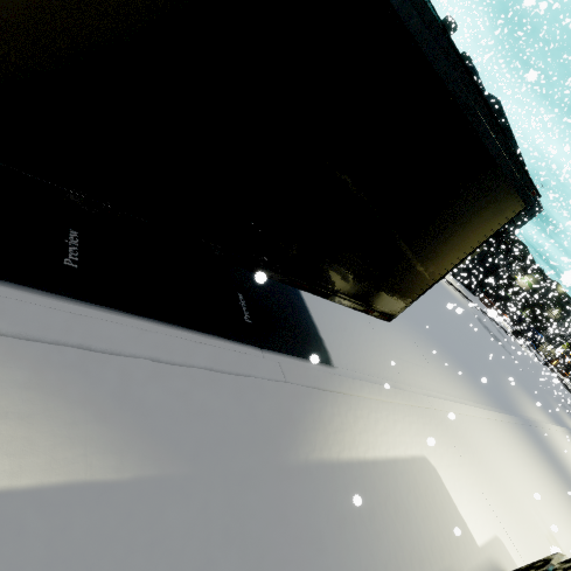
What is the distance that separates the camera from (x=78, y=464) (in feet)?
8.64

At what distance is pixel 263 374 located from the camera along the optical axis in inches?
186

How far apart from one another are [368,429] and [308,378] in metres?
1.33

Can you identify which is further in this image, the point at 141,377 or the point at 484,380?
the point at 484,380

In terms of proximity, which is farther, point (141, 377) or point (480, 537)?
point (480, 537)

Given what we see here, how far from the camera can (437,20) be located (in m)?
2.98

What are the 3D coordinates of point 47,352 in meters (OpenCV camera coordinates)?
(-1.86, 0.53, 3.05)

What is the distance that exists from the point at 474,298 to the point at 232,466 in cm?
4965

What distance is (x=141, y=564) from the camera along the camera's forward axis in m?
2.48

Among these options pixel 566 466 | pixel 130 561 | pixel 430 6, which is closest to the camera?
pixel 130 561

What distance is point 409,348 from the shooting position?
37.0 feet

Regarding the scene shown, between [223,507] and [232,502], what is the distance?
114 mm

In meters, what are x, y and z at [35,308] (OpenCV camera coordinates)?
(-2.04, 0.20, 3.21)

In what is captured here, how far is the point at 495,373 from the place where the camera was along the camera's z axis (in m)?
20.3

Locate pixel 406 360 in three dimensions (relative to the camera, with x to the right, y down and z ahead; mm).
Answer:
(3476, 2135, 10337)

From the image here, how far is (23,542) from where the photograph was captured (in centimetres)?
217

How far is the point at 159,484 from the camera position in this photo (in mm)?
2924

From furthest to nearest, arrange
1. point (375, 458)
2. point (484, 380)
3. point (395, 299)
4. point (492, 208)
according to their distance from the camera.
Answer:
point (484, 380) > point (395, 299) > point (375, 458) > point (492, 208)

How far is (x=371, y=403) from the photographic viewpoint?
20.9 feet

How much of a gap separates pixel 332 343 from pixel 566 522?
9.21m

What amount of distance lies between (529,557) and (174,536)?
751cm

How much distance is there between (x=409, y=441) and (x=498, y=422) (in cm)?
765

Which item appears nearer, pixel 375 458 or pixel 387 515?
pixel 387 515
